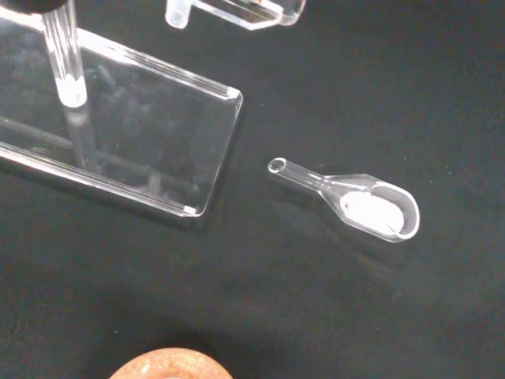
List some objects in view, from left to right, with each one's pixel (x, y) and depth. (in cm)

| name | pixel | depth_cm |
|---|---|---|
| clear plastic tray | [150, 131] | 30.8 |
| glass scoop with powder | [389, 212] | 32.5 |

